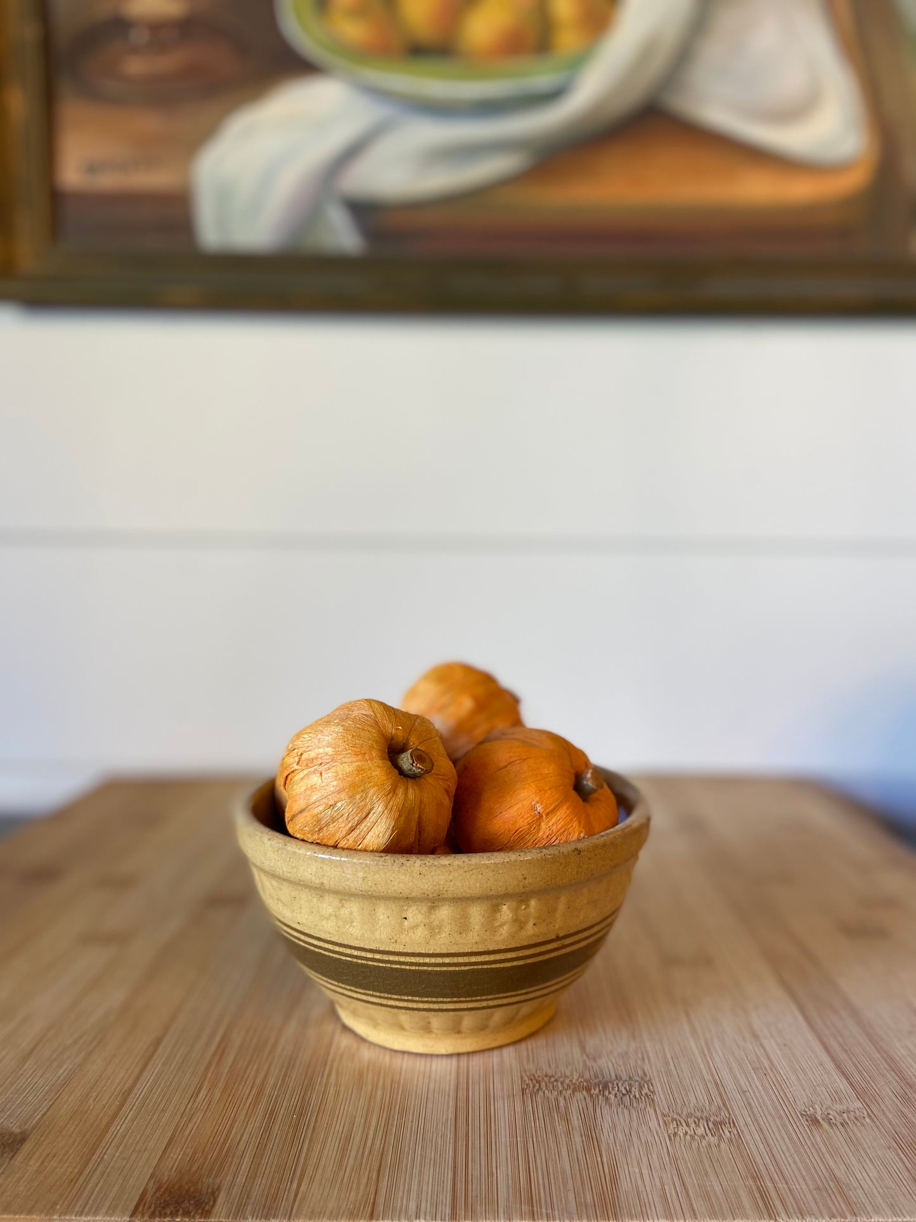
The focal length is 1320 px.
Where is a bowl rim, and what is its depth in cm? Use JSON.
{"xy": [447, 859], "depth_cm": 47.2}
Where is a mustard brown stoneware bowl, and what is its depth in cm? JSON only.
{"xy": [441, 924], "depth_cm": 48.0}
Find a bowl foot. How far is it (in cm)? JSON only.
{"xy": [446, 1025], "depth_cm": 50.6}
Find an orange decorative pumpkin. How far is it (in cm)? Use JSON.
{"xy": [367, 781], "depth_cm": 48.2}
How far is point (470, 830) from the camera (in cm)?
51.2
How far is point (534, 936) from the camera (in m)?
0.489
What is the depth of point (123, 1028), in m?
0.541
